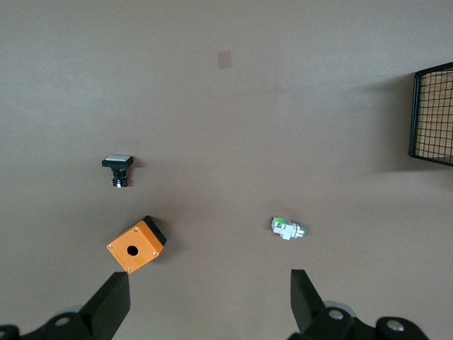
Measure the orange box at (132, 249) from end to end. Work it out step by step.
Actual size ≈ 9.7 cm
Opposite edges: (117, 260), (159, 230)
Apparent size = √((159 − 117)² + (260 − 230)²) = 52 px
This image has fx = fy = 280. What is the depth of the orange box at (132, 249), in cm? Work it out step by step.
Distance = focal length × actual size ÷ apparent size = 280 × 9.7 ÷ 52 = 52.2 cm
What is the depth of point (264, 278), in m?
0.597
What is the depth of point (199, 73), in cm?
50.6
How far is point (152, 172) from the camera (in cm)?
55.2
